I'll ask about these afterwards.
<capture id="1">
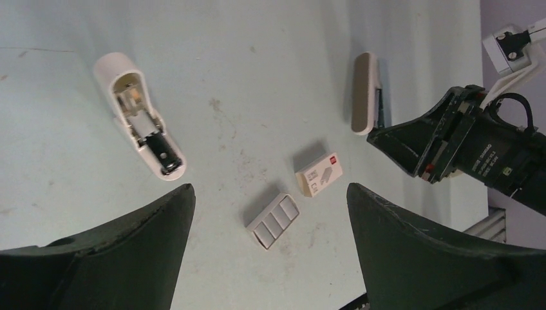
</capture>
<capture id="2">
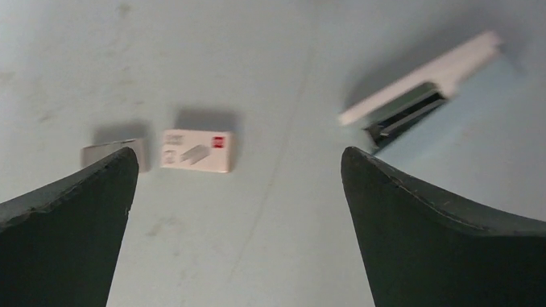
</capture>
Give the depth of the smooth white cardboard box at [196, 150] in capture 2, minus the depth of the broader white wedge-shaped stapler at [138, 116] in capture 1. 6.3 cm
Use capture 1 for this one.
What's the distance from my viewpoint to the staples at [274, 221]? about 28.1 cm
